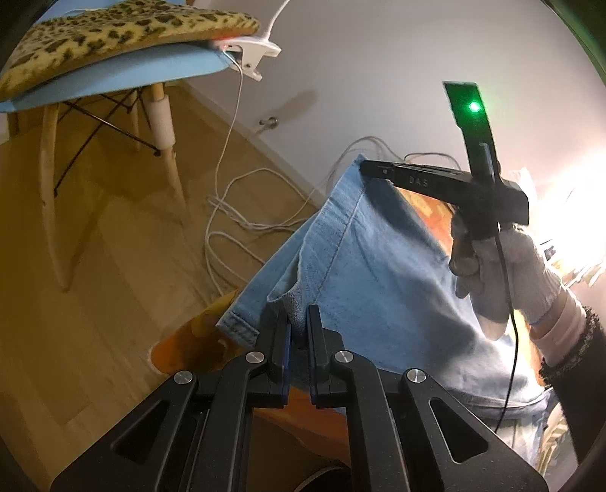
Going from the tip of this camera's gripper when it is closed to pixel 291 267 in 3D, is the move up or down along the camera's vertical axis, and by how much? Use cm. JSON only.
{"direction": "up", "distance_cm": 2.5}

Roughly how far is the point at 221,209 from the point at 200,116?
573 millimetres

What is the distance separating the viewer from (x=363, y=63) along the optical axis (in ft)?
1.650

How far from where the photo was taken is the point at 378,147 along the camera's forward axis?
62.6cm

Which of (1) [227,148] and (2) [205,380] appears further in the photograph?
(1) [227,148]

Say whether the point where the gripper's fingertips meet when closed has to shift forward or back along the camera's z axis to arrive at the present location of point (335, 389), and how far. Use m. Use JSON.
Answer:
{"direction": "back", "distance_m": 0.061}

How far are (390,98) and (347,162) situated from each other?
25.9cm

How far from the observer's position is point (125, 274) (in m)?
0.419

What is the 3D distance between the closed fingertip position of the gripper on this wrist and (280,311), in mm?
15

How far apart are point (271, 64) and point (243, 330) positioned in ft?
2.974

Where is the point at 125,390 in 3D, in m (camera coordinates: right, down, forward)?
(-0.345, 0.275, 0.301)

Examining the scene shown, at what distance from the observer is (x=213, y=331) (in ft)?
0.574

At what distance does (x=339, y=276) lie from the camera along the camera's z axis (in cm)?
16.9

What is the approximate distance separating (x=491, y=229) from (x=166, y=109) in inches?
19.23

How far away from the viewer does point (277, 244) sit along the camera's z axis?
657 millimetres

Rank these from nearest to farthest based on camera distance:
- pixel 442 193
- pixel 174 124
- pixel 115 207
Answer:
pixel 442 193
pixel 115 207
pixel 174 124

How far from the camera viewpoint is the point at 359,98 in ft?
1.892

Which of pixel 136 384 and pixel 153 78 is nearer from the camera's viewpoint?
pixel 153 78

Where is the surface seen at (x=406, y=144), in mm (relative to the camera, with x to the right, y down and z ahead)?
(312, -311, 573)

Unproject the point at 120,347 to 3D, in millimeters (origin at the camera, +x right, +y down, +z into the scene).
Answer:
(-366, 196, 341)

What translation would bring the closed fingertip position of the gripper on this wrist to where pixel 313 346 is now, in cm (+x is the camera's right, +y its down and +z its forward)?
(0.6, 0.5, -3.9)

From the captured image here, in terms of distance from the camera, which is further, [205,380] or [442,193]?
[442,193]

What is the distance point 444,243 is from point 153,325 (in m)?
0.577

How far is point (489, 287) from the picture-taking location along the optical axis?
16.1cm

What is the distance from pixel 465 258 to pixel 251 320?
190mm

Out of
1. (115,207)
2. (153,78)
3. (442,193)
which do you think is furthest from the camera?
(115,207)

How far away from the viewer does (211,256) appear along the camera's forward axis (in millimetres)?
535
